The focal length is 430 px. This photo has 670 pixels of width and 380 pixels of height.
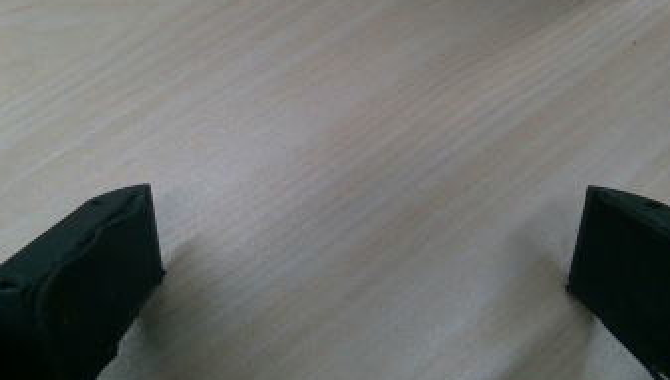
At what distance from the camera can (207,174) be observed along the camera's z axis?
0.11m

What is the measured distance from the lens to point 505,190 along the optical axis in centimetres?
11.2

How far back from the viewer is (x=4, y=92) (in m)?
0.12

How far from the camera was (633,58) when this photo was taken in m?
0.13

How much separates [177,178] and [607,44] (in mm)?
133

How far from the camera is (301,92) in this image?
0.12 m

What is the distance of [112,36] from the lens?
13.2 cm

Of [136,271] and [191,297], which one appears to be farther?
[191,297]

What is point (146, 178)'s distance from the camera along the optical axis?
4.42 inches

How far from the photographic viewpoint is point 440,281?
102 millimetres

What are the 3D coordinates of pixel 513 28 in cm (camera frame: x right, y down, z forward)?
(5.6, -5.1, 13.5)

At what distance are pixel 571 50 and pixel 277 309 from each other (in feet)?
0.38

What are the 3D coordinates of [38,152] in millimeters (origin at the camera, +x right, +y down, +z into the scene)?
(-81, -10, 115)

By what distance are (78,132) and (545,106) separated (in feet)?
0.43

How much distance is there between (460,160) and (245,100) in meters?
0.06

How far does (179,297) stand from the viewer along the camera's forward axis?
0.328ft

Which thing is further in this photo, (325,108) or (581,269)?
(325,108)

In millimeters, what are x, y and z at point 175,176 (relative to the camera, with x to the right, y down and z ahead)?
(-42, -4, 113)

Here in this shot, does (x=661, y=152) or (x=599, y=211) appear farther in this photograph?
(x=661, y=152)

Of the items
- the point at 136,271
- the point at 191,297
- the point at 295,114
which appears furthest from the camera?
the point at 295,114

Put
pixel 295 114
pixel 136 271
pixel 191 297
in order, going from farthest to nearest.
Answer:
pixel 295 114
pixel 191 297
pixel 136 271

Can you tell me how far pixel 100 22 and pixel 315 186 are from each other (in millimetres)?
90

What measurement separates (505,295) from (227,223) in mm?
69
